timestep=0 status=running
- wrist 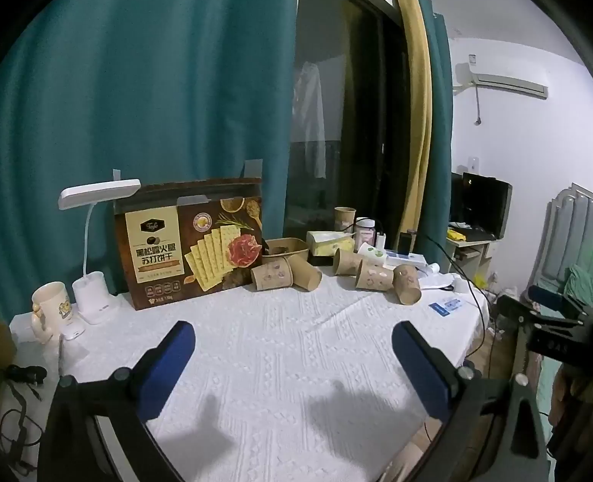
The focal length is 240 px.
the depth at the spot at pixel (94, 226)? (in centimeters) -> 40.8 cm
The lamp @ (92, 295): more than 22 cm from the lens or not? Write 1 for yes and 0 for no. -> 1
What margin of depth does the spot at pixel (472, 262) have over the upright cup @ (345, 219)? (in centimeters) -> 59.7 cm
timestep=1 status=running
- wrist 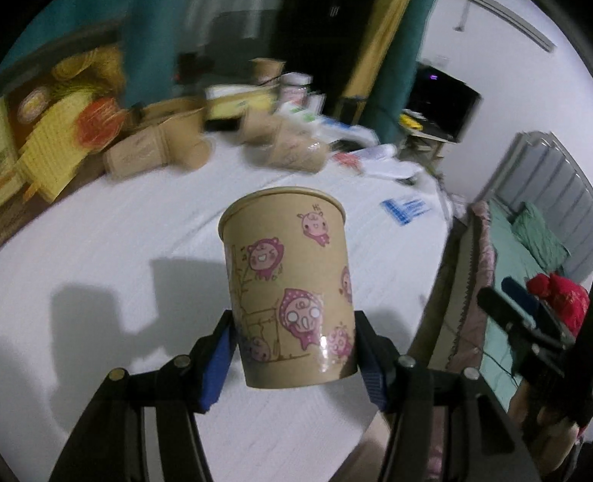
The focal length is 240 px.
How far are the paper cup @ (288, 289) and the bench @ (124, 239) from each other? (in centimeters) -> 23.5 cm
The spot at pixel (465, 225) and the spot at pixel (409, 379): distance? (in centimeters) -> 198.2 cm
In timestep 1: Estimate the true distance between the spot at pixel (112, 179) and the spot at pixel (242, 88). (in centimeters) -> 28.9 cm
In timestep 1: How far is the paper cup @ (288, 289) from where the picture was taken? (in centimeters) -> 8.9 cm
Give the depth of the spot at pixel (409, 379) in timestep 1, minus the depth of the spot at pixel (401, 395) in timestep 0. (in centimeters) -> -20.5 cm
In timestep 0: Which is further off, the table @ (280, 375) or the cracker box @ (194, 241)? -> the cracker box
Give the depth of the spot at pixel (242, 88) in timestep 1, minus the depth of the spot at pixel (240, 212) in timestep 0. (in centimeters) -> -13.7 cm
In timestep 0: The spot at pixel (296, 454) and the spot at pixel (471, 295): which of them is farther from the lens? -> the spot at pixel (471, 295)
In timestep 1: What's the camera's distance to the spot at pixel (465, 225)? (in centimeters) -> 152.4 cm
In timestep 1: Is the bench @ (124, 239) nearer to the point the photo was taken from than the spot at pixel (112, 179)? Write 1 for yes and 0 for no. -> 1
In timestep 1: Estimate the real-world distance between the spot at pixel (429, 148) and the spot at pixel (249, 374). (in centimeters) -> 163.2 cm
